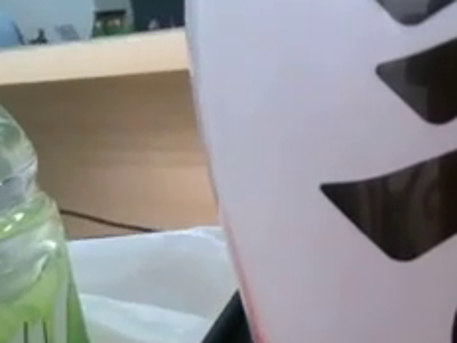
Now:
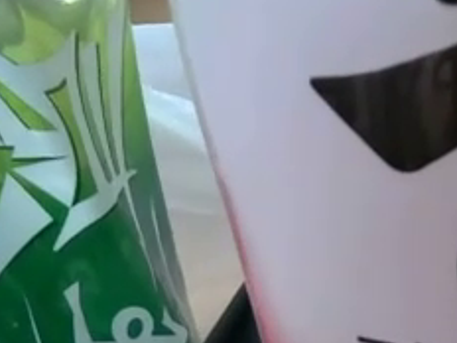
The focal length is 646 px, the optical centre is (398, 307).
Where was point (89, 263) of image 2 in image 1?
out of view
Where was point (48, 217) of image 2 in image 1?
out of view
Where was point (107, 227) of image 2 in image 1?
out of view
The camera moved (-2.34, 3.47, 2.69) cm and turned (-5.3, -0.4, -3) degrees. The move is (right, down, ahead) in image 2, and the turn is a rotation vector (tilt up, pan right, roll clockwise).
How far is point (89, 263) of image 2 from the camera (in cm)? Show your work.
In image 1: out of view, so can't triangulate
Depth by eye ≈ 12.7 cm
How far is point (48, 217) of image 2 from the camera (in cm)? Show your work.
In image 1: out of view, so can't triangulate
Depth by eye ≈ 11.9 cm
